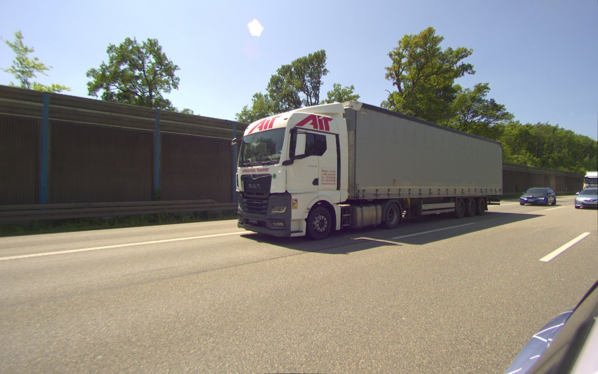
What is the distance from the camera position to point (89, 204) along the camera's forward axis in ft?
37.5

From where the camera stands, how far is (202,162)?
15566 mm

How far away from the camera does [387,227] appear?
11.1m

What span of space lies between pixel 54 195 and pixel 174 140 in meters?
5.10

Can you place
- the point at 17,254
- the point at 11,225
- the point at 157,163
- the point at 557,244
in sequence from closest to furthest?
the point at 17,254 < the point at 557,244 < the point at 11,225 < the point at 157,163

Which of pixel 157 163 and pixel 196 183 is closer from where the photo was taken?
pixel 157 163

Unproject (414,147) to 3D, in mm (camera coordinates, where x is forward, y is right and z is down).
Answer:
(11752, 4537, -1299)

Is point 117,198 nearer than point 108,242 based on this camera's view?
No

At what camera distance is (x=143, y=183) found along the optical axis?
13.8 meters

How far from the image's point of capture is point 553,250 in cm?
720

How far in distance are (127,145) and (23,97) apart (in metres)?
3.69

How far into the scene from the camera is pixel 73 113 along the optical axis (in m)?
12.3

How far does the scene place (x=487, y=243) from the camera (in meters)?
8.00

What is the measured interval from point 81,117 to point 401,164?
12.6m

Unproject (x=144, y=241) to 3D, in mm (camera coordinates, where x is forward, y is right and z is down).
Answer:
(8348, -4067, 1498)

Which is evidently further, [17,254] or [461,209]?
[461,209]

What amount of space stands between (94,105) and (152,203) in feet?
14.9

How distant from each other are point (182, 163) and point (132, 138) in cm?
239

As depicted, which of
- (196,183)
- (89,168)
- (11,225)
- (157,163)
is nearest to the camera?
(11,225)

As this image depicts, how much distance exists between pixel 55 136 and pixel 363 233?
12.0 m

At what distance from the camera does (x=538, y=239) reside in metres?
8.54

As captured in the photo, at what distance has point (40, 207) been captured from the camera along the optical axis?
10.5 m

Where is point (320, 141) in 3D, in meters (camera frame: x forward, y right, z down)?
(8.62, 0.70, -1.13)
